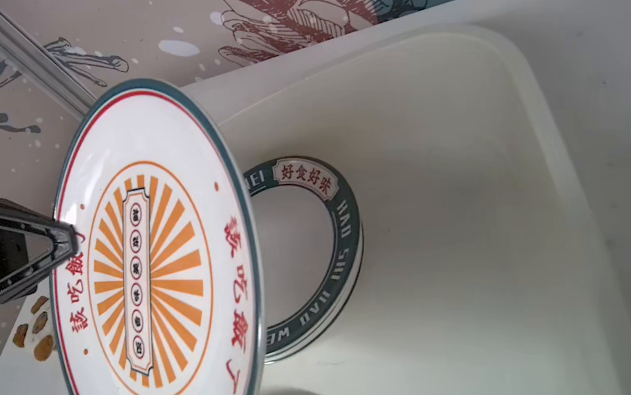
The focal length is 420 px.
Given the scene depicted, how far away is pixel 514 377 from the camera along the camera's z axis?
268 mm

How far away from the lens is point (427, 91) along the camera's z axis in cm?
34.8

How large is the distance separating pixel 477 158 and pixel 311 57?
0.244 m

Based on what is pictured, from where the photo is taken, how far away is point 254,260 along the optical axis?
0.142 m

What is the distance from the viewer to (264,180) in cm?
41.1

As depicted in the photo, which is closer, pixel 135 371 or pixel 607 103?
pixel 135 371

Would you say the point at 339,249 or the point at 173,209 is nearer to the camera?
the point at 173,209

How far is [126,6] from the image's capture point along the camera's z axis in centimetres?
56.8

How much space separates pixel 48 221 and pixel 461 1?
417 millimetres

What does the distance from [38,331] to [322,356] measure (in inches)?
15.39

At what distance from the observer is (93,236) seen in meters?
0.221

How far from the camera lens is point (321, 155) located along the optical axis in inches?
16.14

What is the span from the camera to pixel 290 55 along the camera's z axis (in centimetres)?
55.0

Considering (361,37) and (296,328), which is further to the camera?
(361,37)

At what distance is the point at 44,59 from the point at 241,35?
14.90 inches

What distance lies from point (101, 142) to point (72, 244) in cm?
6.5

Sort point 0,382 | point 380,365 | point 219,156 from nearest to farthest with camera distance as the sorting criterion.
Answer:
point 219,156, point 380,365, point 0,382

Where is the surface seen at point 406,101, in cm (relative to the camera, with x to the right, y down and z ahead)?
(6.6, -6.7, 35.8)

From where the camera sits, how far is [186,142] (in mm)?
167

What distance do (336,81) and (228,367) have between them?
0.261 m

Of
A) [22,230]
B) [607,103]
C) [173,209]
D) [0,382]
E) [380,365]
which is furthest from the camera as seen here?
[0,382]

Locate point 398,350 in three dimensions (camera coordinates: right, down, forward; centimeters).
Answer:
(5.7, 10.4, 30.7)

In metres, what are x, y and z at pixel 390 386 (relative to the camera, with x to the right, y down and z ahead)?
(0.051, 0.125, 0.296)
